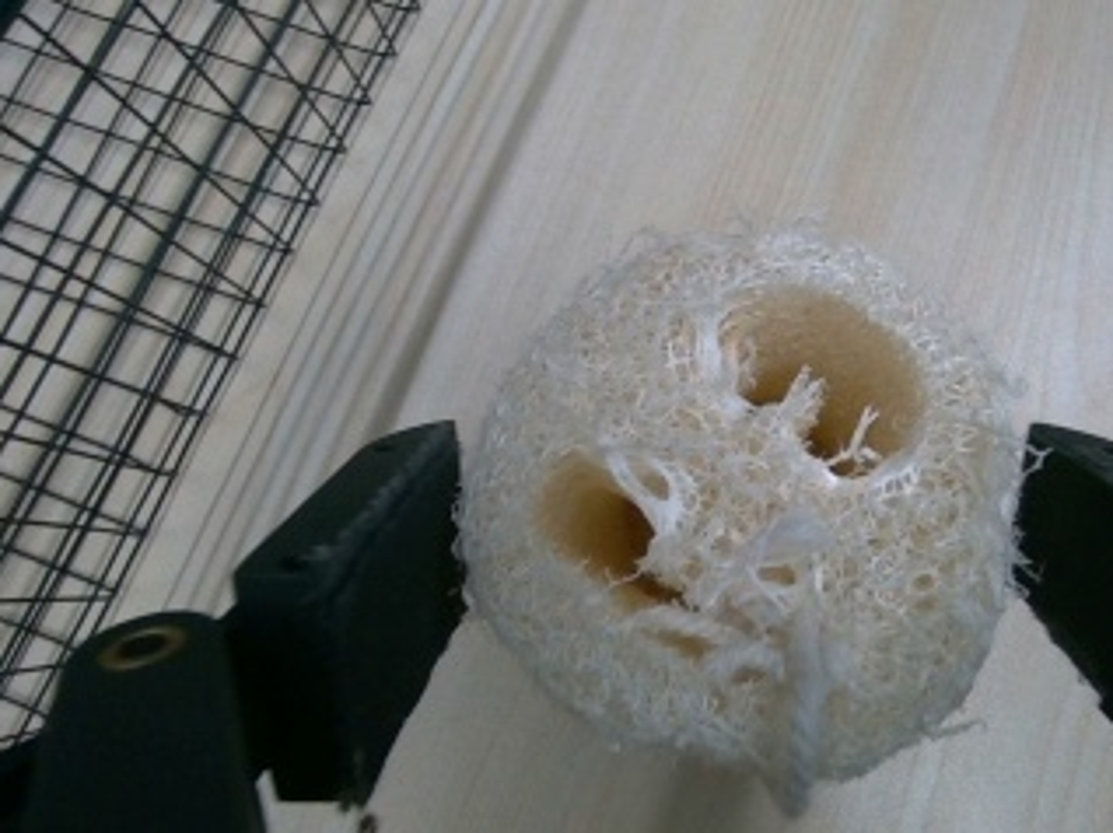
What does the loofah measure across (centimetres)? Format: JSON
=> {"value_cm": 5.9}
